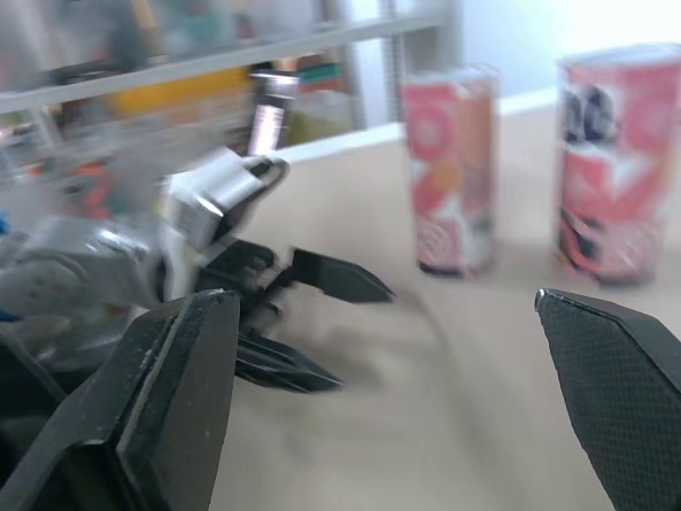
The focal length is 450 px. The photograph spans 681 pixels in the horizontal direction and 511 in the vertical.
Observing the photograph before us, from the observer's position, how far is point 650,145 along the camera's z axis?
10.14 inches

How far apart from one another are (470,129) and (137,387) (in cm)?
28.2

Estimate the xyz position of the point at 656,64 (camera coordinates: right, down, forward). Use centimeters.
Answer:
(16.8, -10.1, 23.6)

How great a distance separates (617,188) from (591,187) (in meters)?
0.014

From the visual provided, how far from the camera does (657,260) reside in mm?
334

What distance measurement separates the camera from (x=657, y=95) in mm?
246

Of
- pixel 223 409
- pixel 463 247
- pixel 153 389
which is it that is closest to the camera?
pixel 153 389

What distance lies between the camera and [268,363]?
9.32 inches

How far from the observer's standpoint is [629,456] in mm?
69

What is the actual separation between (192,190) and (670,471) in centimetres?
21.5

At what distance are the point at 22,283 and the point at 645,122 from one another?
39.7cm

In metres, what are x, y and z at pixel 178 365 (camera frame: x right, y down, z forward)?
(-0.023, 0.016, 0.065)

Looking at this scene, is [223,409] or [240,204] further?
[240,204]

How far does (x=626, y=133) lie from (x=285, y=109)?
727 millimetres

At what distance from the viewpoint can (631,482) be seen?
0.069 meters

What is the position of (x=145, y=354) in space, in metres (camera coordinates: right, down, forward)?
(-0.029, 0.014, 0.066)

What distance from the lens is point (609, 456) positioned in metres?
0.075

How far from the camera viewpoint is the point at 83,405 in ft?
0.190

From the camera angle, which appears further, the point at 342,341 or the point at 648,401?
the point at 342,341

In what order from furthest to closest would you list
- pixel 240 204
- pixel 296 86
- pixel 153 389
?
pixel 296 86
pixel 240 204
pixel 153 389

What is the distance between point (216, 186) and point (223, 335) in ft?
0.526

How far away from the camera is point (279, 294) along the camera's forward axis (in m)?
0.292

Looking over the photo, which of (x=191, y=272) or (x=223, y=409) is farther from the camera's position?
(x=191, y=272)
